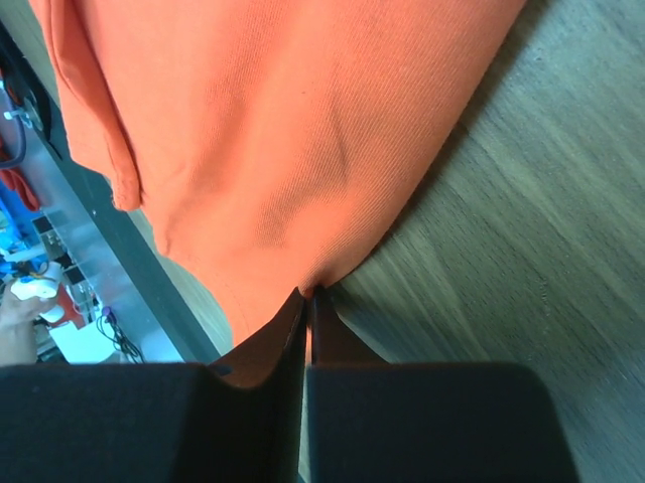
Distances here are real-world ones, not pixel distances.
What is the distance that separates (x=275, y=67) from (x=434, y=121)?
49 millimetres

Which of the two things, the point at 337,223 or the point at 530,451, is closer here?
the point at 530,451

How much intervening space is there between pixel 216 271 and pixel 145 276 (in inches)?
8.04

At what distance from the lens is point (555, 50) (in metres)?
0.064

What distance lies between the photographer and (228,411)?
4.3 centimetres

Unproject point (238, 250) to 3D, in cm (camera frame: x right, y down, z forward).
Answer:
(-3.5, 0.2, 16.4)

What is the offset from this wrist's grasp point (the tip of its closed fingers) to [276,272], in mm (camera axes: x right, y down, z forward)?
(-13, -9, 3)

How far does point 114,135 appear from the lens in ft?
0.649

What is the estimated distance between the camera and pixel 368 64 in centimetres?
8.1

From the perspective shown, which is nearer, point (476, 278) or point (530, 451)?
point (530, 451)

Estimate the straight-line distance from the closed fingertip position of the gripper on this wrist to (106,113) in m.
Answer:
0.140

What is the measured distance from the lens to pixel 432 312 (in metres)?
0.113

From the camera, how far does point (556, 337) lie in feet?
0.287

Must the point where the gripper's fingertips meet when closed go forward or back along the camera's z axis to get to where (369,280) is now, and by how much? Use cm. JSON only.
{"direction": "back", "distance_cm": 2.2}

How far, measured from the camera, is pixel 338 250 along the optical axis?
0.119 metres

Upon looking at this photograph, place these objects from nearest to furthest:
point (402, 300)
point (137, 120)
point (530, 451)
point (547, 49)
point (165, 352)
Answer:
point (530, 451) → point (547, 49) → point (402, 300) → point (137, 120) → point (165, 352)

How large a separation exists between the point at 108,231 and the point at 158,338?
14.7cm

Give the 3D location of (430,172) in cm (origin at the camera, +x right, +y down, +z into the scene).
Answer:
(2.5, -1.7, 9.2)

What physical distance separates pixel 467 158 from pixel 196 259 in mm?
153

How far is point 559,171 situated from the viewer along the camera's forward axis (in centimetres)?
7.2

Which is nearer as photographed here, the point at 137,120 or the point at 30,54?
the point at 137,120

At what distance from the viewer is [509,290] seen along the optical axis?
9.1cm

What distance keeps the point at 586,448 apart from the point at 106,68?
0.227 m

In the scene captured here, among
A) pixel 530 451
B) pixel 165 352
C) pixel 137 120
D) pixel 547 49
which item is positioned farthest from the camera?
pixel 165 352

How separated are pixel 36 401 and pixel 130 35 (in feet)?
0.529

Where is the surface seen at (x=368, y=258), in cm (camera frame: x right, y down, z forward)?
(1.3, 0.4, 12.3)

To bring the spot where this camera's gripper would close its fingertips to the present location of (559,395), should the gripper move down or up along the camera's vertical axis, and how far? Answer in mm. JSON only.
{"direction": "down", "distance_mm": 17}
